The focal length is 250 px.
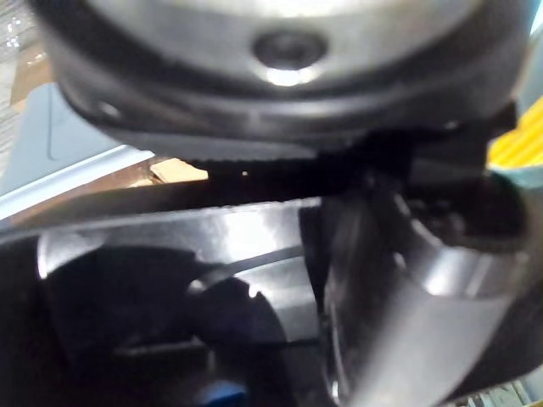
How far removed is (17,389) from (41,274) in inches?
1.93

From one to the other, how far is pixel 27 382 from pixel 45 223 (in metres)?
0.09

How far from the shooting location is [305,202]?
2.96 inches

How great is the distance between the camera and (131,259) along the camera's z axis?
125 mm

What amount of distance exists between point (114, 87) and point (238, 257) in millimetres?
96

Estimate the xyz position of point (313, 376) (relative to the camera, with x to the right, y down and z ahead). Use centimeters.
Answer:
(1.4, 7.6, 12.2)

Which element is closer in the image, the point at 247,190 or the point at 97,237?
the point at 247,190

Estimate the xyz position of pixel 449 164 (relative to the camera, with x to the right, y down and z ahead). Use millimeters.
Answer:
(27, -9, 42)

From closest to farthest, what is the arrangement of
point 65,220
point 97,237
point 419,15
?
1. point 419,15
2. point 65,220
3. point 97,237

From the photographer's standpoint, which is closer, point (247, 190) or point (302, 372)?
point (247, 190)

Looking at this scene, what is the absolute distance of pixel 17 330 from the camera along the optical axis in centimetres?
10.8

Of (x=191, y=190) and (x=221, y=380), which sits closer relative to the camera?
(x=191, y=190)

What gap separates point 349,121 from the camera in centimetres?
4.4

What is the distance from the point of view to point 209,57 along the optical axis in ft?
0.13

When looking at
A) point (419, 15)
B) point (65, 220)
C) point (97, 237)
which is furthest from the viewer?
point (97, 237)

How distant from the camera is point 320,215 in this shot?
0.328ft

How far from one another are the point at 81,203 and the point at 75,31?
62 millimetres

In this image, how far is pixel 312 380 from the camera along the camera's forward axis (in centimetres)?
12.1

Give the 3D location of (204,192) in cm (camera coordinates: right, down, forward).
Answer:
(-2.4, -0.8, 7.7)

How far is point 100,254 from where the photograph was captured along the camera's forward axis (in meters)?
0.12

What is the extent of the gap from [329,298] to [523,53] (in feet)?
0.20

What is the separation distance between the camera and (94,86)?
0.136ft

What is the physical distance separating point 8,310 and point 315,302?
13.7 centimetres
